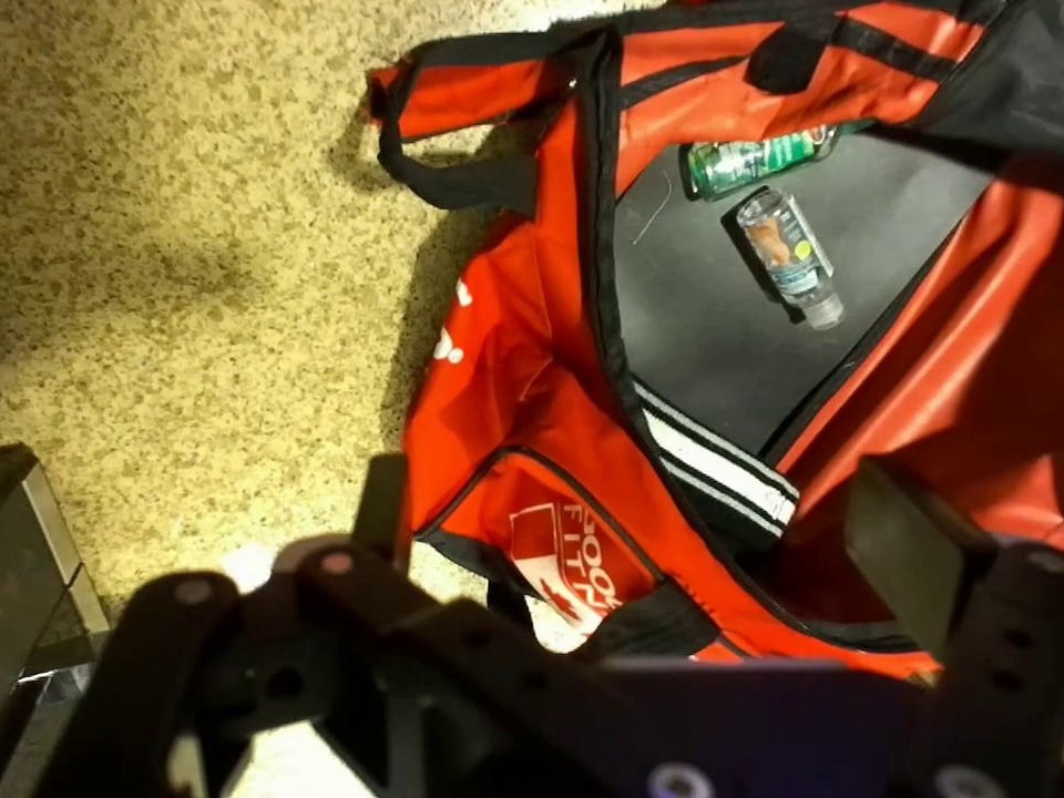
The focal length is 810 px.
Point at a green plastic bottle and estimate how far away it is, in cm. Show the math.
Location: (754, 164)
Opposite edges: (681, 175), (825, 156)
Span in the image = sqrt((825 - 681)^2 + (175 - 156)^2) = 145 px
True span ≈ 8.7 cm
Depth = focal length * true span / span in the image = 810 * 8.7 / 145 = 48.6 cm
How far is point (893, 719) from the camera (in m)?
0.088
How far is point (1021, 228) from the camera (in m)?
0.536
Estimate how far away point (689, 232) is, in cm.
52.5
